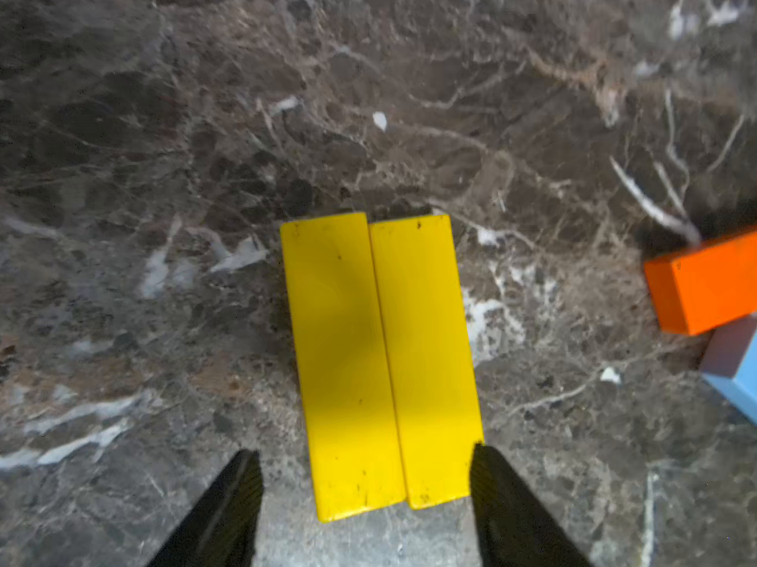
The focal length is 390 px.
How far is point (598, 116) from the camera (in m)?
0.169
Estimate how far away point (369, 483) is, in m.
0.125
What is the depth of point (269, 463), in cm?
13.3
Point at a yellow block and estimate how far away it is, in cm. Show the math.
Pixel: (325, 245)
Endpoints: (298, 373), (387, 361)
Size in the image = √((387 − 298)² + (373 − 361)²) = 90 px
Physical size ≈ 2.9 cm
Distance = focal length × physical size ÷ size in the image = 390 × 2.9 ÷ 90 = 12.6 cm
